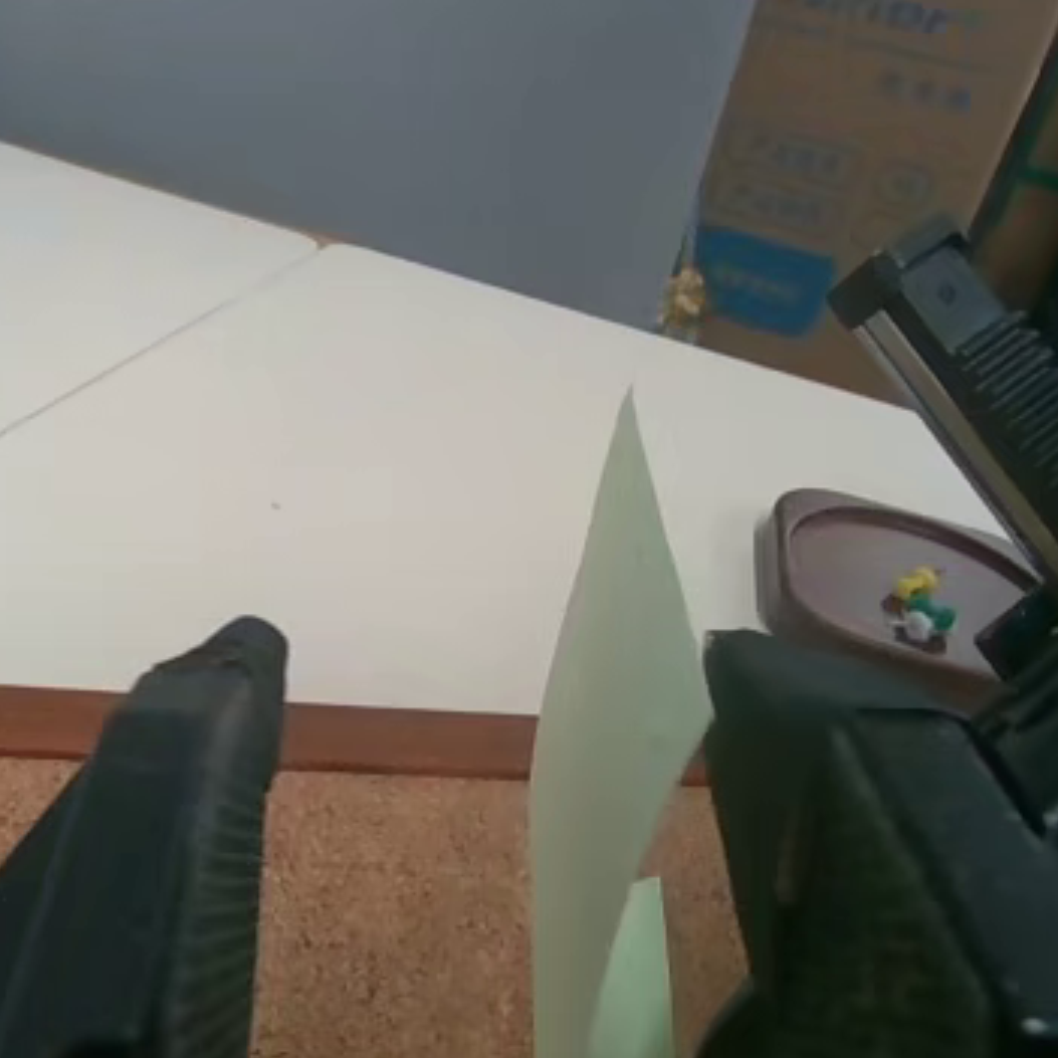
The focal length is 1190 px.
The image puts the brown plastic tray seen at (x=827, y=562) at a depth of 345 mm.
